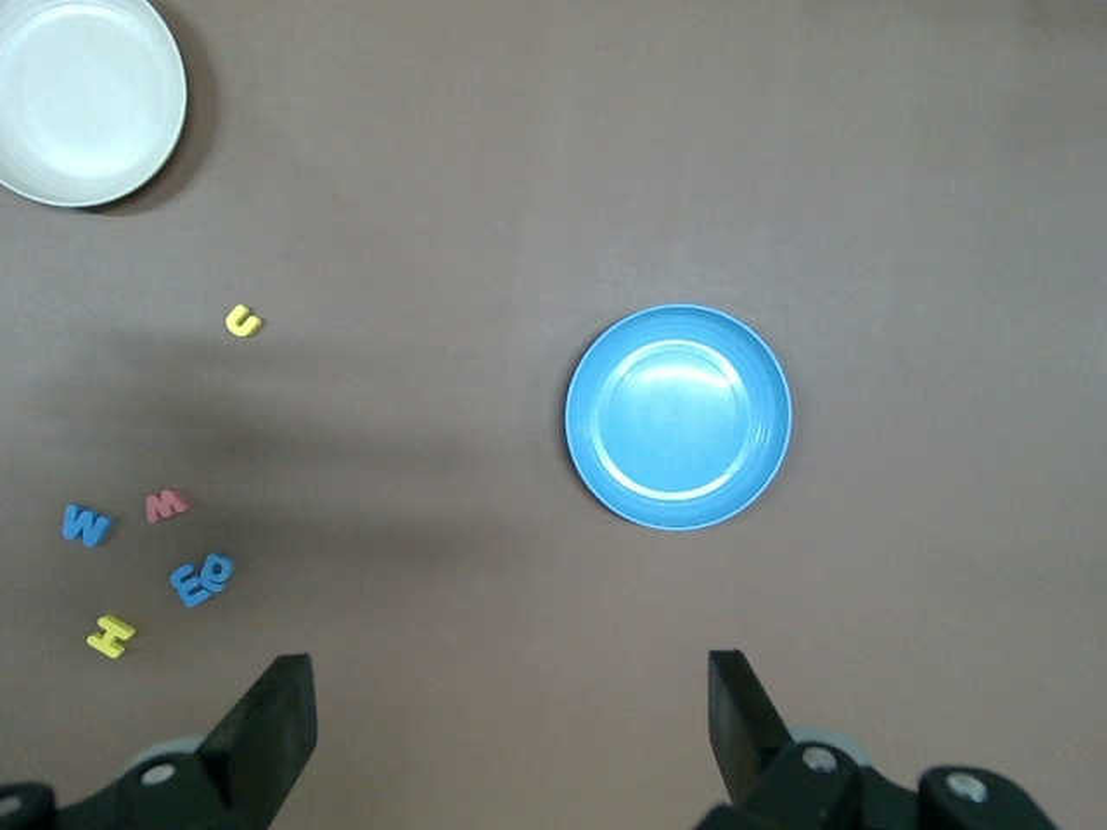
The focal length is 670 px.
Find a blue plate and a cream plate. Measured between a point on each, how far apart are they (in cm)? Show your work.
Blue plate: pixel (678, 407), depth ≈ 59.9 cm
Cream plate: pixel (94, 94), depth ≈ 57.8 cm
Gap across the image ≈ 58.0 cm
Depth gap = 59.9 - 57.8 = 2.1 cm
Distance = √(gap across the image² + depth gap²) = √(58.0² + 2.1²) = 58.0 cm
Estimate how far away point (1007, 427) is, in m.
0.607
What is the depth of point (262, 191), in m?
0.590
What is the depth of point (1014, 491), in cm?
61.1
